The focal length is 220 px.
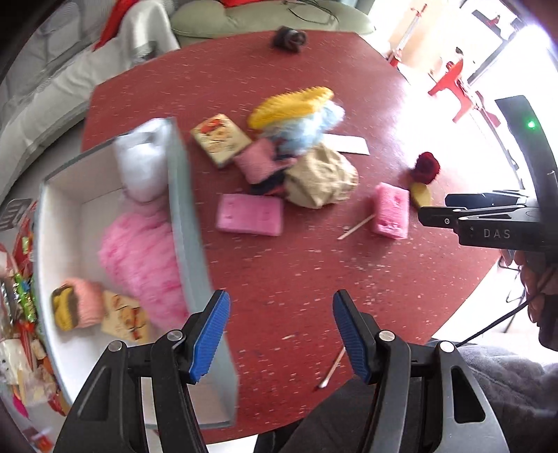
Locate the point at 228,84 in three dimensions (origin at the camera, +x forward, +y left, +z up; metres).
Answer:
(0.298, 0.092, 0.268)

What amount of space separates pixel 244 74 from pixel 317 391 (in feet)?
1.705

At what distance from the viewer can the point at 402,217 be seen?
0.252m

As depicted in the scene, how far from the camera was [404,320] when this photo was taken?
0.834 feet

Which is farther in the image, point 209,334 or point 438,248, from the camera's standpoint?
point 438,248

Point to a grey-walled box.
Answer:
[185, 216]

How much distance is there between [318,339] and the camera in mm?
237

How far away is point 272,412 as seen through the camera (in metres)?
0.208

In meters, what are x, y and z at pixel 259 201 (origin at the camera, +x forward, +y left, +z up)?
(0.240, 0.024, 0.041)

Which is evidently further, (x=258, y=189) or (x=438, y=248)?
(x=438, y=248)

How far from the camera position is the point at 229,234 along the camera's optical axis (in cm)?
24.8

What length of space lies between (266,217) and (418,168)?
266 millimetres

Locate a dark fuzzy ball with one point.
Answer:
[289, 38]

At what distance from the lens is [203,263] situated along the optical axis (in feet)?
0.753

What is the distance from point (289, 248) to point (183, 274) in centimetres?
13.9

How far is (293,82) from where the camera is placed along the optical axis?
1.035 ft

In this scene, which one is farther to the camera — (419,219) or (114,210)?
(114,210)

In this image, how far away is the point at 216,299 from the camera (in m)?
0.101

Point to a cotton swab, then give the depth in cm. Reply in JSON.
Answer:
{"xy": [331, 369], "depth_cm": 22.9}

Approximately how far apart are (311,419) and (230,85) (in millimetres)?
531

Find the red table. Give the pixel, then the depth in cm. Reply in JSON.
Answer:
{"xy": [279, 272], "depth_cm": 24.8}
